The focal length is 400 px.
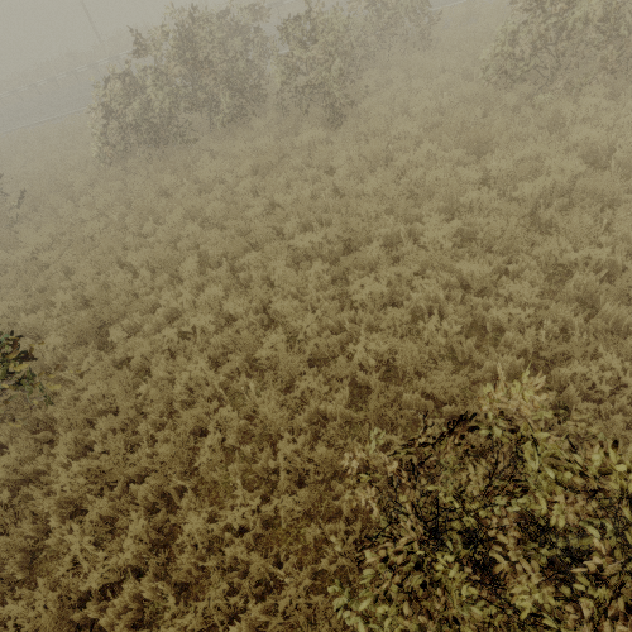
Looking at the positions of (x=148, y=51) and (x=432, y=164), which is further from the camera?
(x=148, y=51)

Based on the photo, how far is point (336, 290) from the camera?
7.33 m

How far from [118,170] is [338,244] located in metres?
9.86

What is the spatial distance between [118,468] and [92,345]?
326 cm

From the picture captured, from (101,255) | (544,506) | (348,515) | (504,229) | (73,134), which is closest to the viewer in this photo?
(544,506)

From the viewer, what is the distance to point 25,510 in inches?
211

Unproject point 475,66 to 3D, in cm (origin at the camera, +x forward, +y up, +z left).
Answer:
(1191, 702, -446)

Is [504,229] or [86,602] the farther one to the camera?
[504,229]

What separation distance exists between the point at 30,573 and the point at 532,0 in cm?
1385

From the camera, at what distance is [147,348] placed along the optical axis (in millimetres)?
6954

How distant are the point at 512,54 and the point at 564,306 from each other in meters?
7.56

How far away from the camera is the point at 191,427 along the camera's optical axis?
554 cm

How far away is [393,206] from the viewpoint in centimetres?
838

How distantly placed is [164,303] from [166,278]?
0.90 meters

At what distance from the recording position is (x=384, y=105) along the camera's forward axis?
37.6 ft

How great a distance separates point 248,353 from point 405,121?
7543 mm

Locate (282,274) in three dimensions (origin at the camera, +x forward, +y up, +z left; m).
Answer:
(7.67, 0.77, 0.66)

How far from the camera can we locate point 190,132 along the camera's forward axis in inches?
581

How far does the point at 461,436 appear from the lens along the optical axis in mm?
2011

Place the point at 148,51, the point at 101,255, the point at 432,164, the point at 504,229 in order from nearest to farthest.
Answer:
the point at 504,229, the point at 432,164, the point at 101,255, the point at 148,51

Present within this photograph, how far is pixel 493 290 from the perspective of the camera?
635cm

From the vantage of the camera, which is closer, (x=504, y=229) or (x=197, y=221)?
(x=504, y=229)
